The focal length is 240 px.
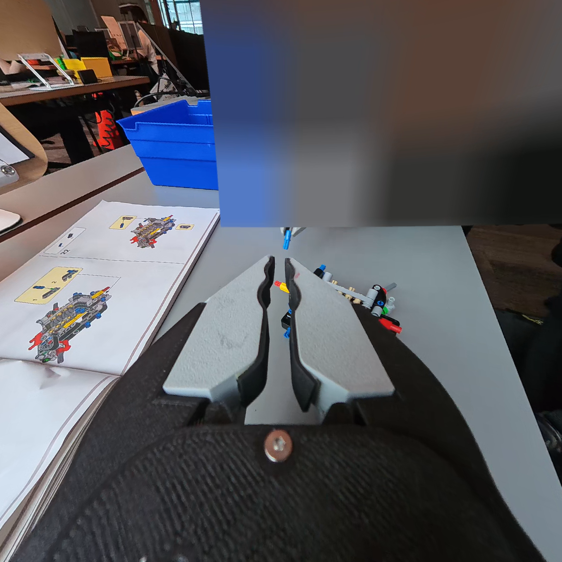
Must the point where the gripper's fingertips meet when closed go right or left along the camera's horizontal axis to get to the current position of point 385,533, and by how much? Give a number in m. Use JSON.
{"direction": "right", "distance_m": 0.018}

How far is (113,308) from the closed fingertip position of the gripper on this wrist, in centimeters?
17.8

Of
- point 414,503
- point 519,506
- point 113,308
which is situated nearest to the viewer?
point 414,503

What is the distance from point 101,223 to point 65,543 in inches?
15.21

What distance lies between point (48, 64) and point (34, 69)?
0.298 feet

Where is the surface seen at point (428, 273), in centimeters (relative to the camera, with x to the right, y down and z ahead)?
(16.4, -0.8, 26.1)

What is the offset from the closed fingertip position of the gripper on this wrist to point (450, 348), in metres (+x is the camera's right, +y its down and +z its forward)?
(0.142, 0.071, 0.044)

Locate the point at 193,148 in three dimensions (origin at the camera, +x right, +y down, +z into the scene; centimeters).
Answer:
(-13.6, -20.6, 36.7)

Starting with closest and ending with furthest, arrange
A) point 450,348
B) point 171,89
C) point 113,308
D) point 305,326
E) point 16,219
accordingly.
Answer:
point 305,326, point 450,348, point 113,308, point 16,219, point 171,89

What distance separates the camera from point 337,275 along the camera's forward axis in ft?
0.853

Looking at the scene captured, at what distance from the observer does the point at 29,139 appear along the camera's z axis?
0.333m

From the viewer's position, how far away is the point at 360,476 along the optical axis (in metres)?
0.046

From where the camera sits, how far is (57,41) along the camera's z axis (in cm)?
131.6

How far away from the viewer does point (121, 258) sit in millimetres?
278

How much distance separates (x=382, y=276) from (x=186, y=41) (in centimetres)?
96.2

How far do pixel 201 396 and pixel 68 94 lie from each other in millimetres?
1951

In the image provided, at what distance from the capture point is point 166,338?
0.261 feet

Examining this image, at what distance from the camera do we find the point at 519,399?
0.168 m

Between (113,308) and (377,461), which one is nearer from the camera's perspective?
(377,461)

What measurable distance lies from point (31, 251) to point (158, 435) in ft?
1.251

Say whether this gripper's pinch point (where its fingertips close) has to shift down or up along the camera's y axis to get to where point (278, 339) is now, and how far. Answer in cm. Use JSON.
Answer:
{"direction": "down", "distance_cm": 6.5}

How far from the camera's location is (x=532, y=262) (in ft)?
4.466

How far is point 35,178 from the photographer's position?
332 mm

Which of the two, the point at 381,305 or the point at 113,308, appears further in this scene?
the point at 113,308

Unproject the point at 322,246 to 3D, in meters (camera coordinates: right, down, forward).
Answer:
(0.052, -0.044, 0.298)

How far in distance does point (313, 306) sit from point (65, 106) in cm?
218.7
